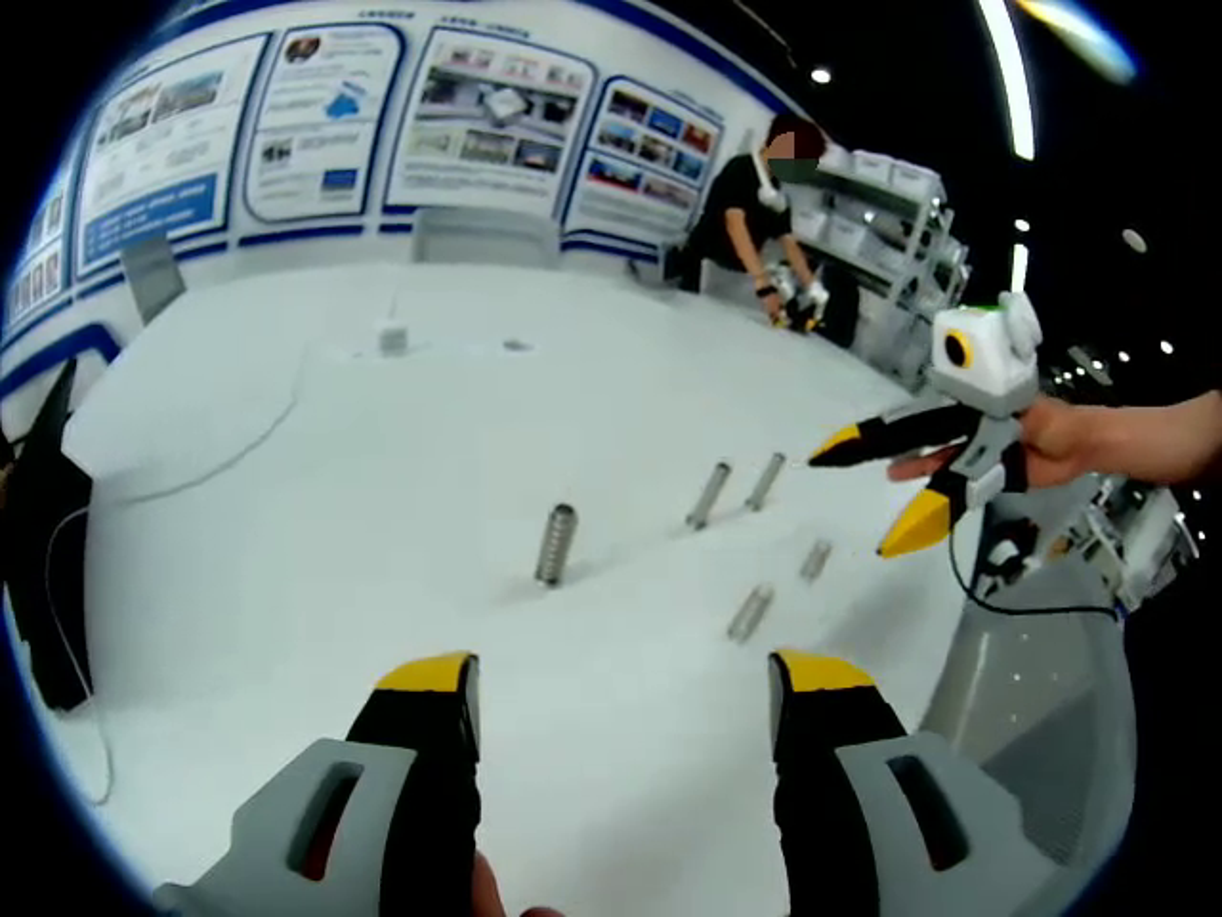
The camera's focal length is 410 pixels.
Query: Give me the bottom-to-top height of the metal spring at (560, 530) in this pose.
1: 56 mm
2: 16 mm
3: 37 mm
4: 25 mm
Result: 1
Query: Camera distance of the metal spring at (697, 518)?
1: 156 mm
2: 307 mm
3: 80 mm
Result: 2
